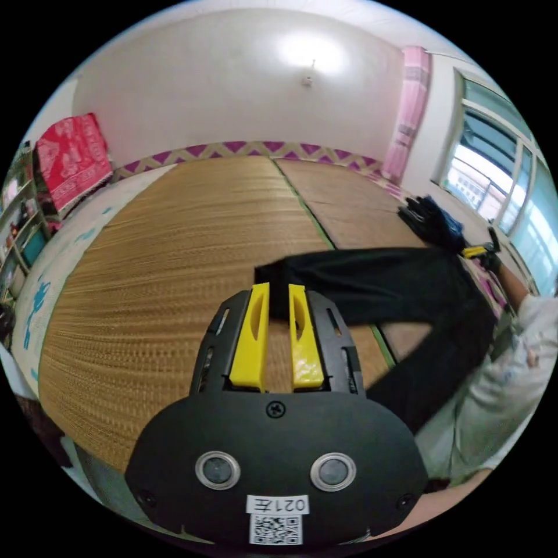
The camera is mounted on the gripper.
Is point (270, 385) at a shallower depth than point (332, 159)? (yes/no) Yes.
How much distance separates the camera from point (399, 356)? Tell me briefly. Approximately 25.1 cm.
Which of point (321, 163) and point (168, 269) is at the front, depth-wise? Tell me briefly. That would be point (168, 269).
